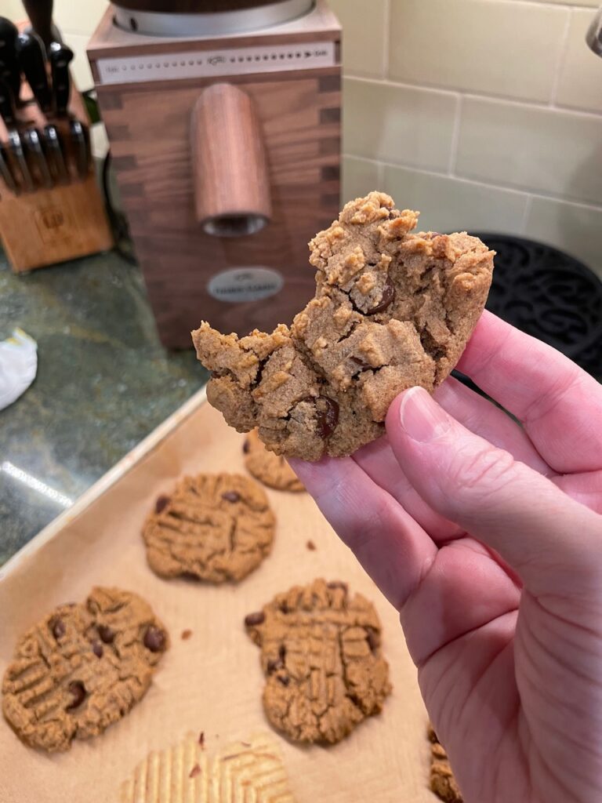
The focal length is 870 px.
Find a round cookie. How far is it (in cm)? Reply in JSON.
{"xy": [352, 335], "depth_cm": 22.9}
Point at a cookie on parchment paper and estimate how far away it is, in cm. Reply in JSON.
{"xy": [320, 660], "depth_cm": 29.9}
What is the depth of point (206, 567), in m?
0.321
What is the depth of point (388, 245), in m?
0.228
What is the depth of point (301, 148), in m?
0.303
